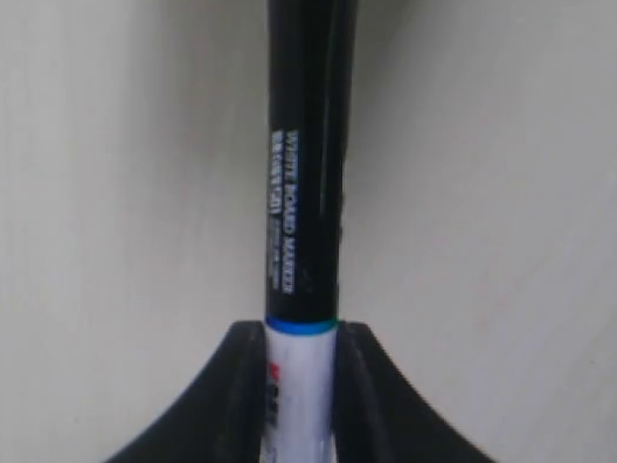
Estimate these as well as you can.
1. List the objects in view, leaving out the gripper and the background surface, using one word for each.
marker
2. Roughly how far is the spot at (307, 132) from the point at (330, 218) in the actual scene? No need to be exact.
16 mm
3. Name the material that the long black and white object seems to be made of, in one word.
plastic
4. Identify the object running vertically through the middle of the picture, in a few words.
a whiteboard marker
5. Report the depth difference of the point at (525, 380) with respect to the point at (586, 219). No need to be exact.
26 mm
